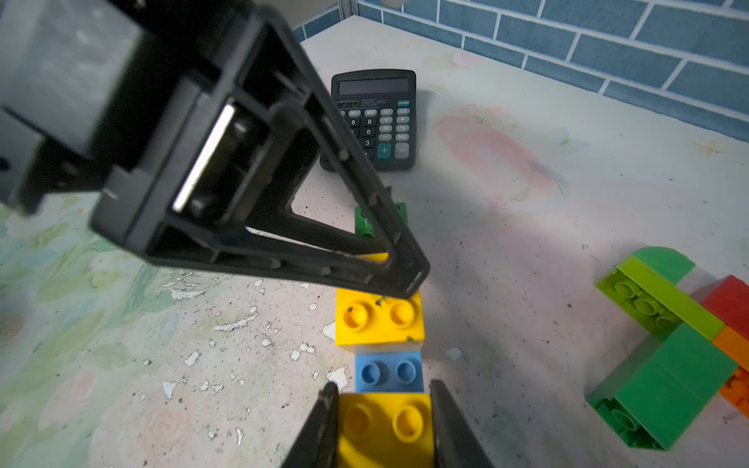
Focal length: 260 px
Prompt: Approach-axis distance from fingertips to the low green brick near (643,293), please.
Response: 104 mm

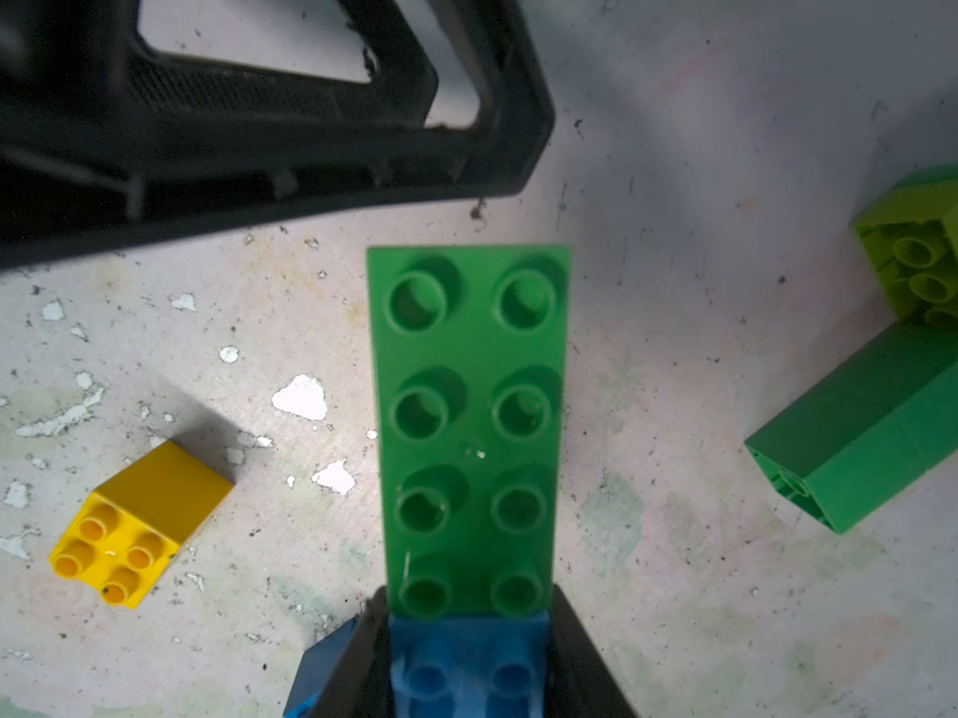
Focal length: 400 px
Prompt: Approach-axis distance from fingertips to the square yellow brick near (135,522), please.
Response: 35 mm

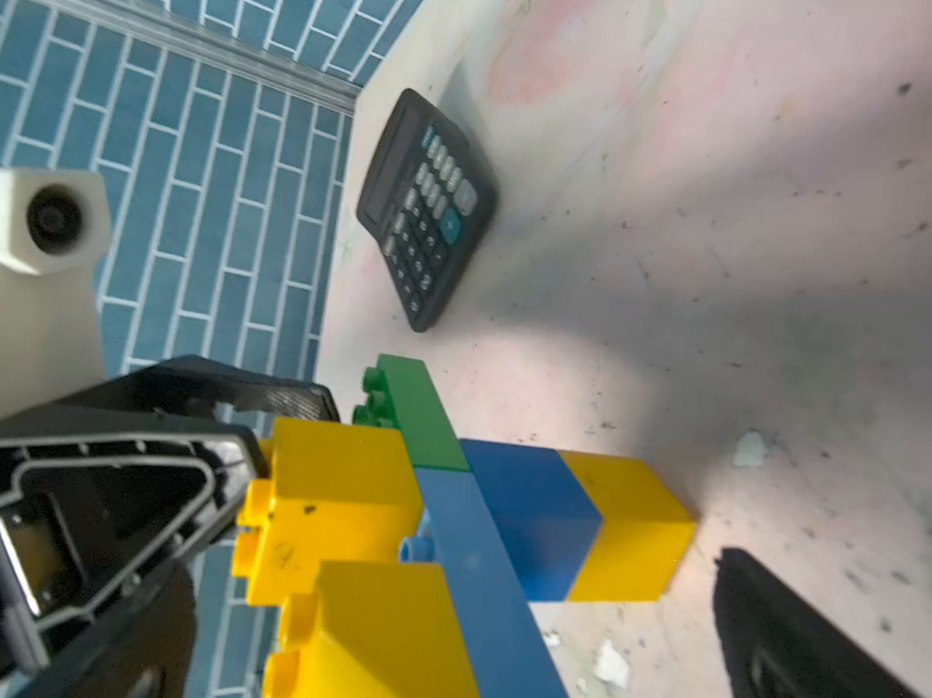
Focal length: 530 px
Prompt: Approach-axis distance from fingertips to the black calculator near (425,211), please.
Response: 303 mm

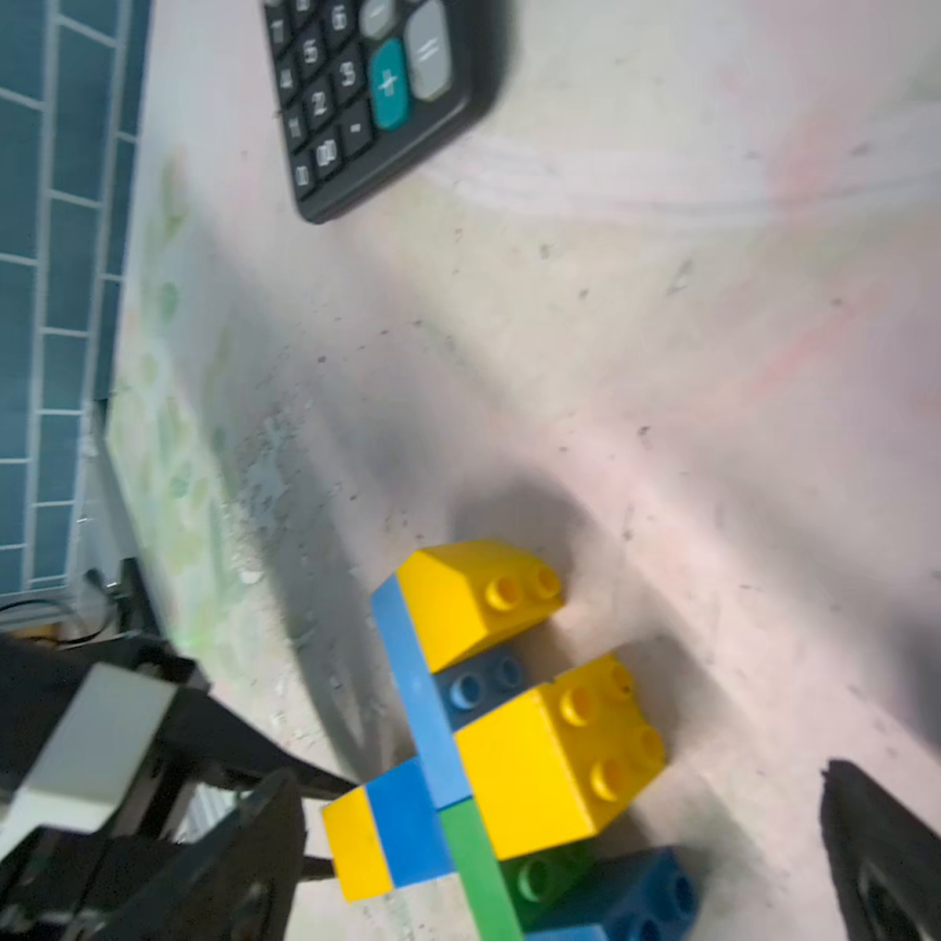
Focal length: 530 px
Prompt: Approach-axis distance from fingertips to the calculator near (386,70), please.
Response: 160 mm

